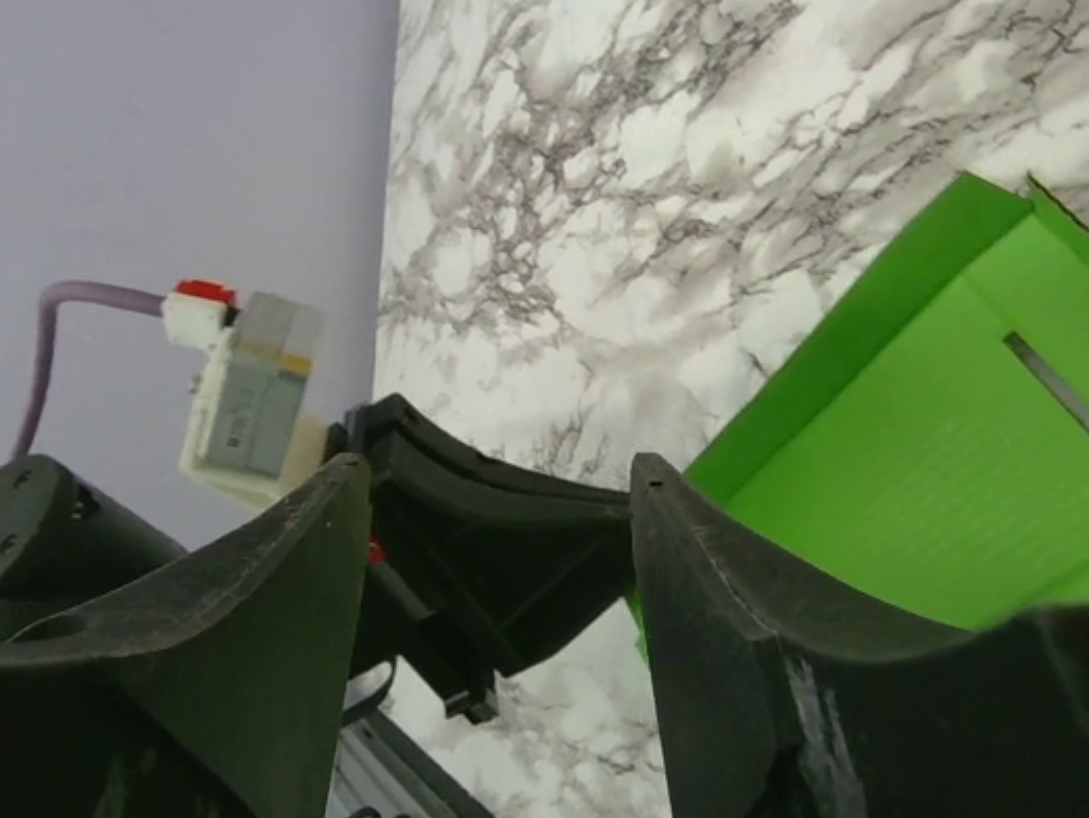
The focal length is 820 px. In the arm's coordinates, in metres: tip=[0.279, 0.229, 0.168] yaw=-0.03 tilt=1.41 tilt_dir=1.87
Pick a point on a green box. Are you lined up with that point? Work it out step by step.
Green box: at (969, 447)
Spot straight below the gripper: (1017, 521)
Gap right in the image ≈ -0.008 m
Gap up in the image ≈ 0.021 m
Image right, in the arm's axes = (cos(yaw), sin(yaw)) = (cos(-0.03), sin(-0.03)) = (1.000, -0.030)
Image up, in the arm's axes = (-sin(yaw), cos(yaw)) = (0.030, 1.000)
Move = gap right · image right + gap up · image up = -0.008 · (1.000, -0.030) + 0.021 · (0.030, 1.000) = (-0.007, 0.021) m
Goal = tip + move = (0.279, 0.229) + (-0.007, 0.021) = (0.272, 0.250) m
Distance to move = √((-0.007)² + 0.021²) = 0.022 m
Lined up (within 0.02 m)? 0.022 ≥ 0.02, so no
